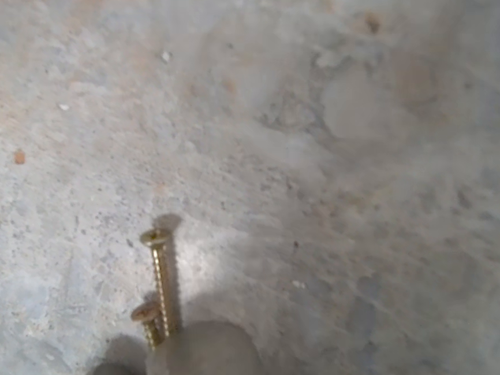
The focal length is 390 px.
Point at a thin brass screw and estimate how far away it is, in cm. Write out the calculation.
Position in the image: (158, 236)
Opposite edges: (153, 228), (177, 329)
Span in the image = sqrt((177 - 153)^2 + (329 - 228)^2) = 104 px
Physical span ≈ 2.5 cm
Depth = focal length * physical span / span in the image = 390 * 2.5 / 104 = 9.4 cm
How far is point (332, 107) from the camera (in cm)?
7.5
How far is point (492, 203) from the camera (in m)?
0.071
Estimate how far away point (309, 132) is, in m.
0.077
